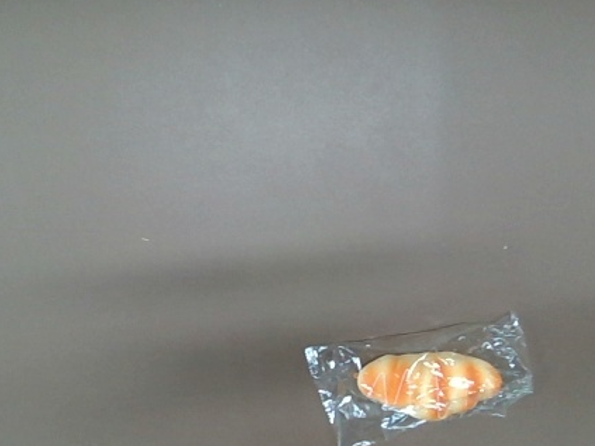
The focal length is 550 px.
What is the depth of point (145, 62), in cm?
47.1
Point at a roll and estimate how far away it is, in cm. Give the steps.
Position in the image: (429, 384)
Edge pixels: (357, 386), (501, 386)
Span in the image = 501 - 357 = 144 px
Real span ≈ 13.1 cm
Distance = focal length × real span / span in the image = 550 × 13.1 / 144 = 50.0 cm
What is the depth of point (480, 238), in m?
0.50
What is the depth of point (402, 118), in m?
0.48
